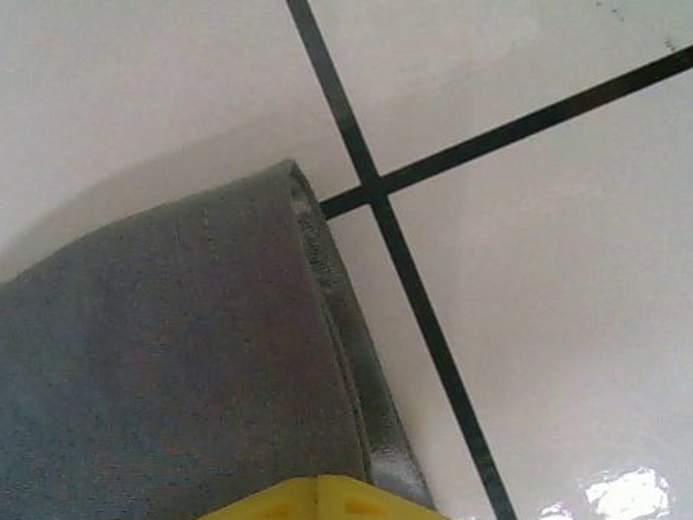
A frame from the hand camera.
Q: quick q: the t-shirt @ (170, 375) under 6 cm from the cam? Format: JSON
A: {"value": false}
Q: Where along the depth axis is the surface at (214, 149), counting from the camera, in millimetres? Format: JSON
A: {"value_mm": 124}
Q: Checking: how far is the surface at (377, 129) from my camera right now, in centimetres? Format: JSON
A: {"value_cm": 12}
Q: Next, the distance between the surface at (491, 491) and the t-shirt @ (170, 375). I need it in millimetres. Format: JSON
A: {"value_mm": 70}
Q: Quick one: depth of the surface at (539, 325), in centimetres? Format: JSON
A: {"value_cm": 12}
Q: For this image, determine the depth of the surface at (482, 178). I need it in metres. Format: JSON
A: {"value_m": 0.12}
